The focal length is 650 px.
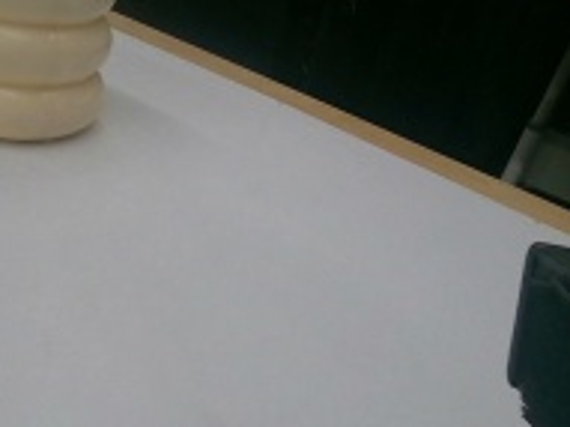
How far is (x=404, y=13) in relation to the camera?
63.44 inches

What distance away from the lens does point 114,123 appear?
0.398m

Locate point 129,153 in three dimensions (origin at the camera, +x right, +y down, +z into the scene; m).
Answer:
(-0.089, -0.034, 0.365)

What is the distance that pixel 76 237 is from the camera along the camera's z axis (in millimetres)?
281

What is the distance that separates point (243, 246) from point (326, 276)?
4.2 centimetres

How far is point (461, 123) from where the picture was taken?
171.4 cm

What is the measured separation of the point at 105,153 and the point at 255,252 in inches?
4.39

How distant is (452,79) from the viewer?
5.471 feet

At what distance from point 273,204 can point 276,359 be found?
0.126m

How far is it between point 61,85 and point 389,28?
1397mm

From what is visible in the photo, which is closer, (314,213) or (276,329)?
(276,329)

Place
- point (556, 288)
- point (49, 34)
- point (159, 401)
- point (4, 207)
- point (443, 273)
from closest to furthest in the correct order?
point (556, 288) < point (159, 401) < point (4, 207) < point (49, 34) < point (443, 273)

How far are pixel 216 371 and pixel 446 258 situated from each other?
0.547 ft

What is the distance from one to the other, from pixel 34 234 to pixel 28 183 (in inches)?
1.78

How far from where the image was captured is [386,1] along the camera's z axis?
63.13 inches

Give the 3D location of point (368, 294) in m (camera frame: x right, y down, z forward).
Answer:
(0.037, 0.037, 0.306)

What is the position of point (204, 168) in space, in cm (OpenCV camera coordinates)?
(-4.8, -2.6, 37.5)

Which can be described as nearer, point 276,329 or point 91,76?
point 276,329

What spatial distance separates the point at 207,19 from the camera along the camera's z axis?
5.474 feet

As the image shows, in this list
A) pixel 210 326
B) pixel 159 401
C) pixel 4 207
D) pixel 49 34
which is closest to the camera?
pixel 159 401

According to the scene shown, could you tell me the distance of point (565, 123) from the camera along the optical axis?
1695mm

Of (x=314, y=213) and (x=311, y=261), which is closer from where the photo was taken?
(x=311, y=261)

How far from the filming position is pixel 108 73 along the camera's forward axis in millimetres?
474
